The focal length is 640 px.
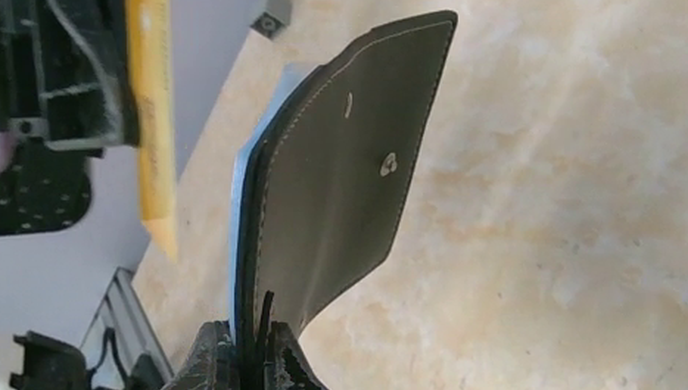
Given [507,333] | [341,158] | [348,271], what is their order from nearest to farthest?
[341,158] → [348,271] → [507,333]

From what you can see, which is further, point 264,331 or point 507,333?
point 507,333

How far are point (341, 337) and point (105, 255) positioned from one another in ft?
1.63

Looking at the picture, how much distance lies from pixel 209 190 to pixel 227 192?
0.146 feet

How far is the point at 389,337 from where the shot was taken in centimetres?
38.5

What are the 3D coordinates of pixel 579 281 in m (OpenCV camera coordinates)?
(0.107, 0.041, 0.305)

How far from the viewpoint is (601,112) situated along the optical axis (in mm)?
334

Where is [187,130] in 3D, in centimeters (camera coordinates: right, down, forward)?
(-19.9, -8.1, 79.9)

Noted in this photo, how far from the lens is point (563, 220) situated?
12.79 inches

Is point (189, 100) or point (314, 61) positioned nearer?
point (314, 61)

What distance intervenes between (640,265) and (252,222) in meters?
0.22

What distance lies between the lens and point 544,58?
37.7cm

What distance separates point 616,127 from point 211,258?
1.315 ft

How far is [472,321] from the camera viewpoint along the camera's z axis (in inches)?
13.47

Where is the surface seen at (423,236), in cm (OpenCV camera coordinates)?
(4.7, 2.6, 39.7)

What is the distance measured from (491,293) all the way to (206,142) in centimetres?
47.3

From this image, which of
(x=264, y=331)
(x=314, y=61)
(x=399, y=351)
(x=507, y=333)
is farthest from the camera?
(x=314, y=61)

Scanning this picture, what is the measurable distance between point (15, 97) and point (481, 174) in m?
0.25

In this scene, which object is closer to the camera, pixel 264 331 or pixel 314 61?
pixel 264 331

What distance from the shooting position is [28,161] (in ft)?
1.18

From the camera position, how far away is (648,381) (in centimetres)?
26.3

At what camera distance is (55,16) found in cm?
27.3

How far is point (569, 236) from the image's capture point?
1.043ft
